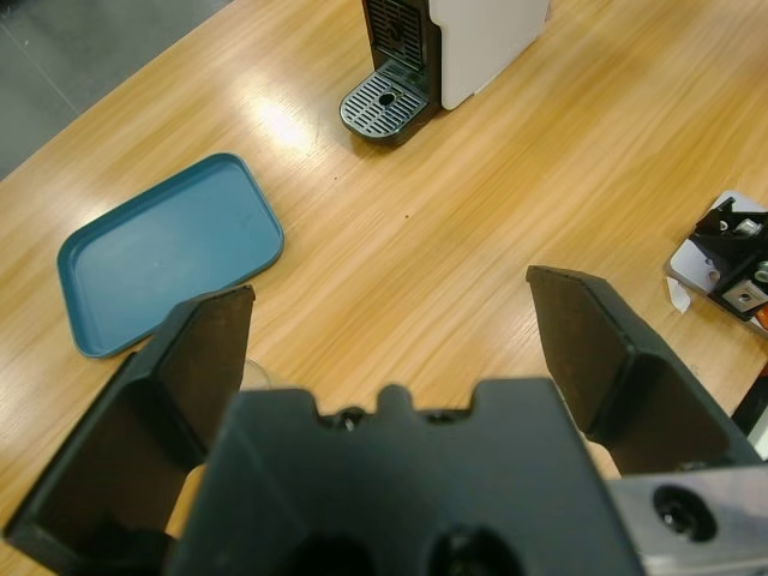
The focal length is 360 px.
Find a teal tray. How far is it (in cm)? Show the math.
Pixel: (168, 250)
Endpoints: (66, 309), (263, 197)
Size in the image = sqrt((263 - 66)**2 + (309 - 197)**2) = 227 px
Physical size ~ 24.4 cm
Distance = focal length * physical size / size in the image = 360 * 24.4 / 227 = 38.7 cm
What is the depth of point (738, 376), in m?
0.287
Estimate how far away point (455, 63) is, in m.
0.357
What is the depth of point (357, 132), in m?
0.387
